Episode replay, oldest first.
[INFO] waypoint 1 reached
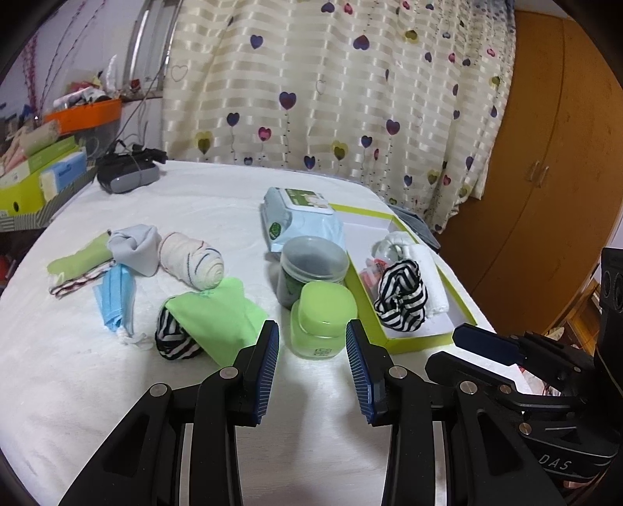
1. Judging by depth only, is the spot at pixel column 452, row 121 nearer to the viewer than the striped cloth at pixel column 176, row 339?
no
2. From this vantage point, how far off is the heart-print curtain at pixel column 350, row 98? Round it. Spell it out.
sixty-seven centimetres
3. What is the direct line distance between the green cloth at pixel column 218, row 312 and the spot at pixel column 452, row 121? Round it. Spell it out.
one hundred twelve centimetres
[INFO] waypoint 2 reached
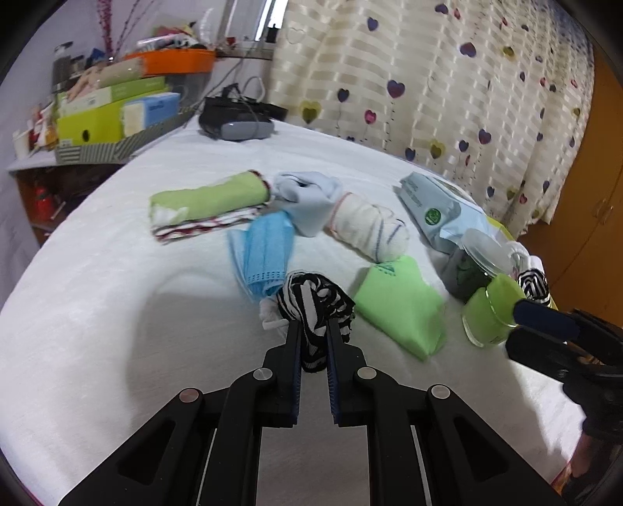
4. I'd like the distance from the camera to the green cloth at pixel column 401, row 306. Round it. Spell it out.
seventeen centimetres
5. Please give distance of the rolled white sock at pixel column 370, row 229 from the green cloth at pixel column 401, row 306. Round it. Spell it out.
seven centimetres
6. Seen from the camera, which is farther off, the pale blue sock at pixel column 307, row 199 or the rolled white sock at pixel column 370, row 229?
the rolled white sock
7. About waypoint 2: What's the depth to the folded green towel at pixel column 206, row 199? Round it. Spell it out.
eighteen centimetres
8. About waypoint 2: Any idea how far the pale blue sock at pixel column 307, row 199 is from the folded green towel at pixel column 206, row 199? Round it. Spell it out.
eight centimetres
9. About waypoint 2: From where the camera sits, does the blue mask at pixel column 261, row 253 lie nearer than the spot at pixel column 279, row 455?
no
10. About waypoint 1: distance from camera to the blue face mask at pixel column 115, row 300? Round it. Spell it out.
sixteen centimetres
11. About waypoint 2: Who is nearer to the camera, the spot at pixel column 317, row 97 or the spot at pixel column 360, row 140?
the spot at pixel column 317, row 97
